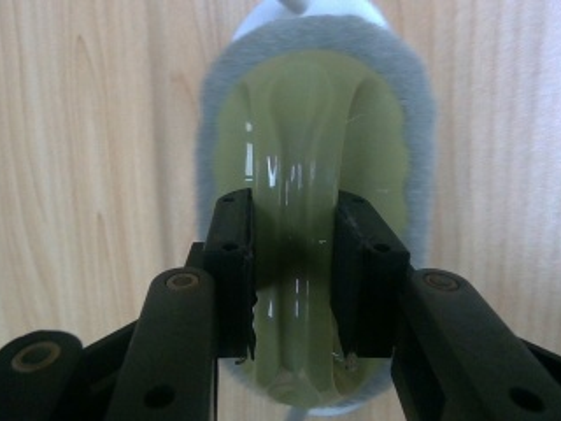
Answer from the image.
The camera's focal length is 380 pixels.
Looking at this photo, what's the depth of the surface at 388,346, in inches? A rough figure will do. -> about 3 inches
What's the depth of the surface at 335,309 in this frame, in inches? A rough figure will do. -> about 4 inches
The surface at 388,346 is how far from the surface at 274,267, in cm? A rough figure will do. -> about 3 centimeters
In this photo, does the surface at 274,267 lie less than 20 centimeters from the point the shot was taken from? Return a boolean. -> true
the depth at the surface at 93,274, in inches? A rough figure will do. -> about 9 inches
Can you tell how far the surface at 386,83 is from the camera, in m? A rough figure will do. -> about 0.12 meters
